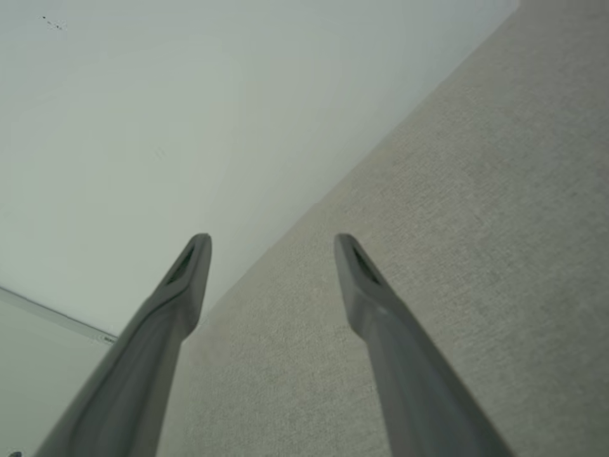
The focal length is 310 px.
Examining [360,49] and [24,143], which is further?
[24,143]

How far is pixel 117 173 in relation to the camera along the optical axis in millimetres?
613

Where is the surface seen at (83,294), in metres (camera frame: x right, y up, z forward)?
(-0.632, -0.191, 0.814)

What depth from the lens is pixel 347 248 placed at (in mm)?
99

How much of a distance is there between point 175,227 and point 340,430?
59.2 centimetres

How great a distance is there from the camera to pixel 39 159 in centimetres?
59.0

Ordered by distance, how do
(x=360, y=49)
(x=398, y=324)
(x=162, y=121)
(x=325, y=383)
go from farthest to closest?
(x=162, y=121) → (x=360, y=49) → (x=325, y=383) → (x=398, y=324)

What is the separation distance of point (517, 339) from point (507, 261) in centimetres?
4.6

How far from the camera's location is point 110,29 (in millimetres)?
470

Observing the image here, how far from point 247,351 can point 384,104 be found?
46.1 centimetres

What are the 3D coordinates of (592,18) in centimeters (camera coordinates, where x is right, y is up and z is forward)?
(22.3, 16.3, 24.6)

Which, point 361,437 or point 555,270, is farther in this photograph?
point 361,437

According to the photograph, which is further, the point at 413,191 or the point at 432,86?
the point at 432,86

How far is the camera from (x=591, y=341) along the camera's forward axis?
0.481ft

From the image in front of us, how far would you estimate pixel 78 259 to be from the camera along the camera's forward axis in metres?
0.74

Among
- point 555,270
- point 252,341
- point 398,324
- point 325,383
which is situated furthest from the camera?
point 252,341

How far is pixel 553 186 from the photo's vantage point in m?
0.20

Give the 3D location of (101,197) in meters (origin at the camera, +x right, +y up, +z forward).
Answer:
(-0.455, 0.070, 0.643)

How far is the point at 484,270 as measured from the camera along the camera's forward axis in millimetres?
201

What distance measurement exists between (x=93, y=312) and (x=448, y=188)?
0.99 metres

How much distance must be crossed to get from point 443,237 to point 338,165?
399 millimetres

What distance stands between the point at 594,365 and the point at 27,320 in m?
1.15

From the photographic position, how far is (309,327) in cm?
29.8
